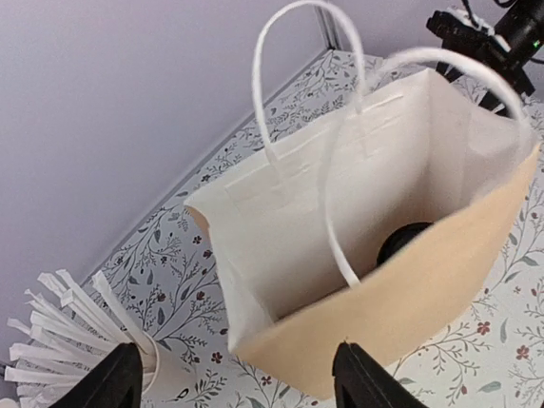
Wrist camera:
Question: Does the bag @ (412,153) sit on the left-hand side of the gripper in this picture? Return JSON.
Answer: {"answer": false}

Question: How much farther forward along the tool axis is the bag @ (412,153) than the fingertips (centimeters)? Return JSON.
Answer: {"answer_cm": 18.8}

